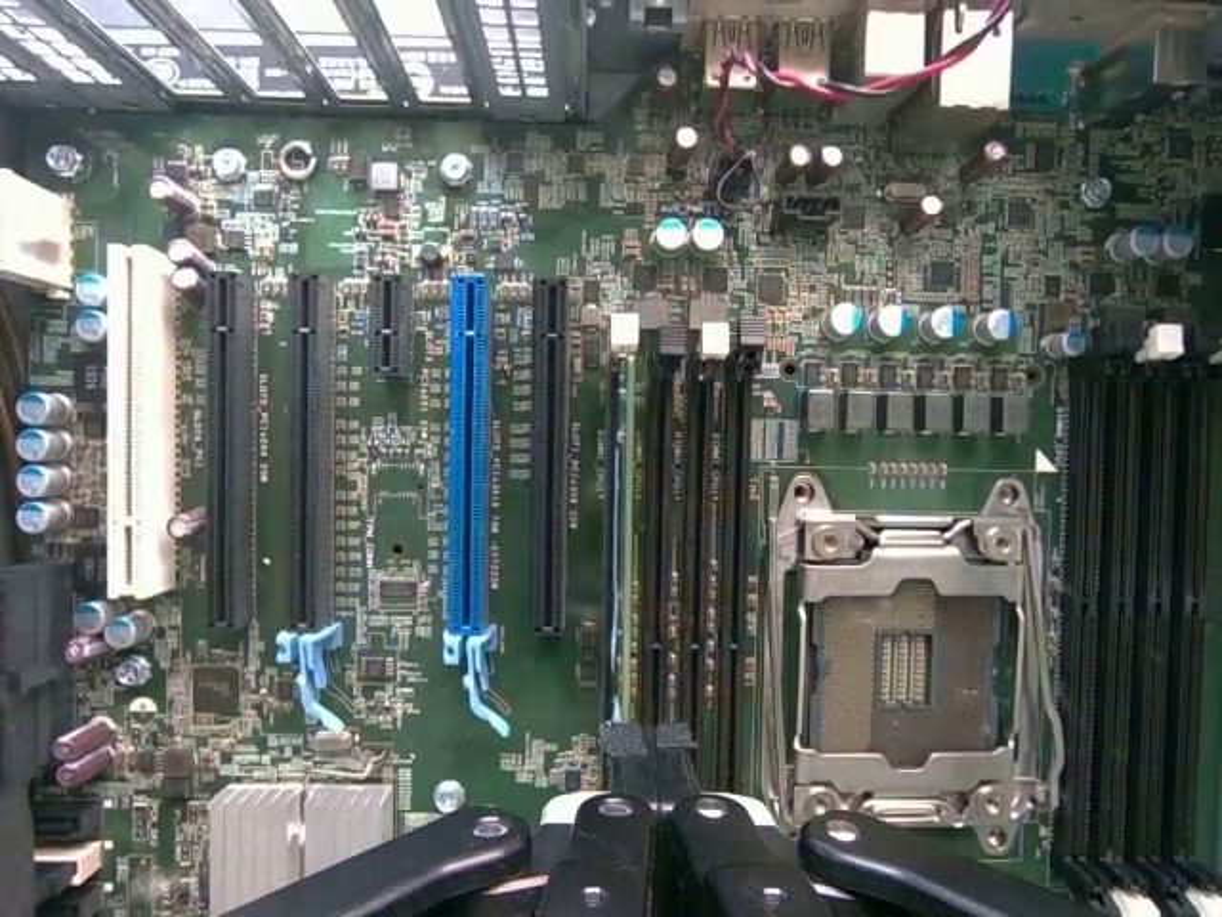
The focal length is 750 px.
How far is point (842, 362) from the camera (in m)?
0.202
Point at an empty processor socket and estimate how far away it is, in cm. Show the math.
Location: (907, 658)
Edges: (763, 660), (1034, 667)
Size in pixels = √((1034 − 763)² + (667 − 660)²) = 271 px
Physical size ≈ 7.5 cm
Distance = focal length × physical size ÷ size in pixels = 750 × 7.5 ÷ 271 = 20.8 cm
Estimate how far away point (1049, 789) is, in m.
0.203
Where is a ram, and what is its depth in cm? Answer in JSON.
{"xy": [617, 554], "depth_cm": 19.9}
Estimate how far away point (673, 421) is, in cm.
19.8
